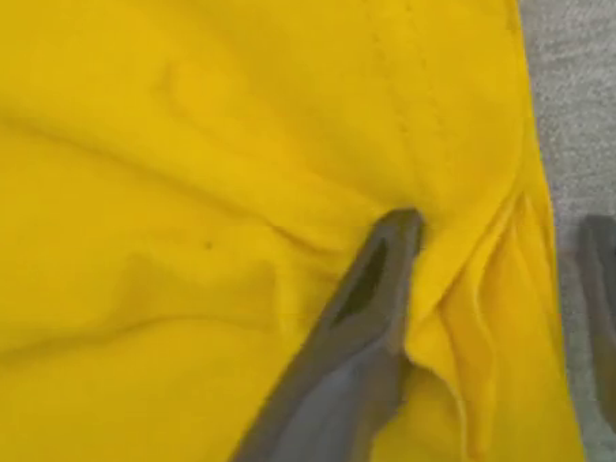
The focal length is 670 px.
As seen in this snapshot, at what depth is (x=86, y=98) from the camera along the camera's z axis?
0.117 meters

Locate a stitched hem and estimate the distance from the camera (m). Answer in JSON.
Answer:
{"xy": [421, 22], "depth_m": 0.097}

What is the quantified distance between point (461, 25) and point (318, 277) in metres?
0.045

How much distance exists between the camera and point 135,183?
119mm

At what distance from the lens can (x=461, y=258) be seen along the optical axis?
97 mm

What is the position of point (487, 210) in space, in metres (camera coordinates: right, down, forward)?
(0.026, -0.003, 0.097)

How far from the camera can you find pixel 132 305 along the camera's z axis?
120mm

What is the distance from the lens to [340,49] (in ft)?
0.333

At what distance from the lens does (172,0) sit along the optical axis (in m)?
0.111

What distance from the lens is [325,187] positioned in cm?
10.9

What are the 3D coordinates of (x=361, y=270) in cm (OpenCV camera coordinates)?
(0.8, 0.6, 9.5)

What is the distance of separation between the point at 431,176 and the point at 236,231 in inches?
1.30

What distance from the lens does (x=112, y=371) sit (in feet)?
0.410

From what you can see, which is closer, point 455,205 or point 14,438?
point 455,205

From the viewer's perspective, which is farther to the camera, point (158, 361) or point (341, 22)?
point (158, 361)

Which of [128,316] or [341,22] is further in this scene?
[128,316]

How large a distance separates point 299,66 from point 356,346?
0.147 ft
